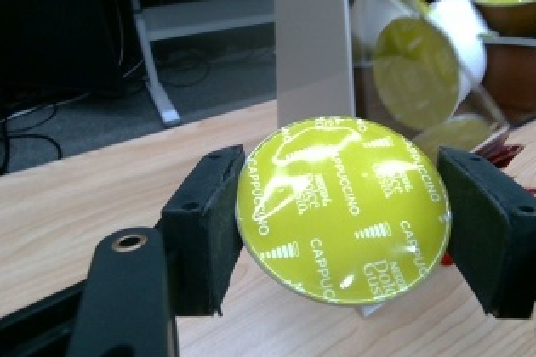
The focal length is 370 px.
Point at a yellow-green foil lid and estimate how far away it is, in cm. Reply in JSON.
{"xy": [342, 204], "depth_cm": 8.2}
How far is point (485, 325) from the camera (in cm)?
28.4
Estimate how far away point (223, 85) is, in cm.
184.3
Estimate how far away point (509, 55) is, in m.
0.161
